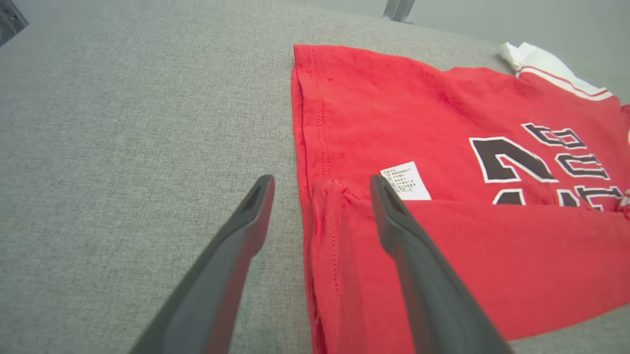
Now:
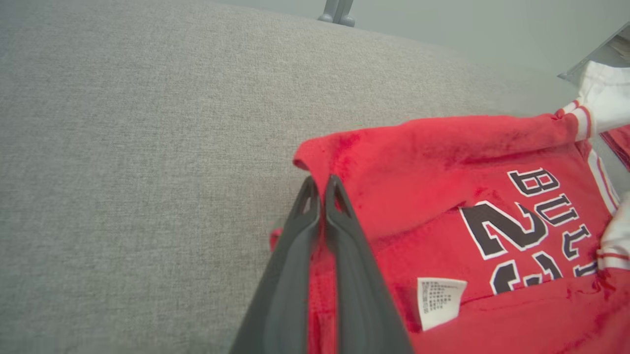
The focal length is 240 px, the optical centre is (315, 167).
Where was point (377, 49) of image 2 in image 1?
[440, 44]
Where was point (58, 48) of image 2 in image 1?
[169, 35]
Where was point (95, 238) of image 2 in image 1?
[200, 178]
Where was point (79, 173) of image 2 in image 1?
[189, 129]
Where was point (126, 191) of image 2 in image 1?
[223, 146]
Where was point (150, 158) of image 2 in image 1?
[242, 122]
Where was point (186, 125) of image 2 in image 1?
[269, 99]
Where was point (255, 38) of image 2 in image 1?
[326, 32]
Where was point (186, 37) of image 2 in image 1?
[268, 29]
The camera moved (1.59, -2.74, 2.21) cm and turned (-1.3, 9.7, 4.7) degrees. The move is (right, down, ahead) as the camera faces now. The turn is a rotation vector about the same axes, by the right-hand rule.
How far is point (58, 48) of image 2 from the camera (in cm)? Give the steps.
In image 1: (169, 35)
Lens distortion: too large to triangulate
Depth ≈ 18.5 cm
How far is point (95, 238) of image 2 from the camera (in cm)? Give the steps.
In image 1: (200, 178)
Lens distortion: too large to triangulate
Depth ≈ 12.5 cm
